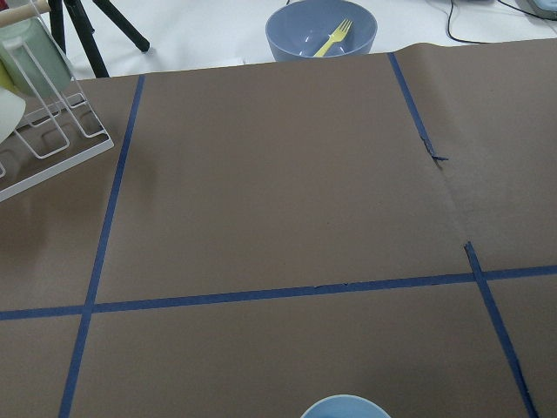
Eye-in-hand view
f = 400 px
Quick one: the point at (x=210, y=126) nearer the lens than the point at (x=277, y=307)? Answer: no
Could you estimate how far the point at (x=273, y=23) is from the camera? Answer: about 0.740 m
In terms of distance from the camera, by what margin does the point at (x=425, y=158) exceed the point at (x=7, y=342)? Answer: about 0.109 m
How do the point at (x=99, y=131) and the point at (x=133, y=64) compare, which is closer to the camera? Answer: the point at (x=99, y=131)
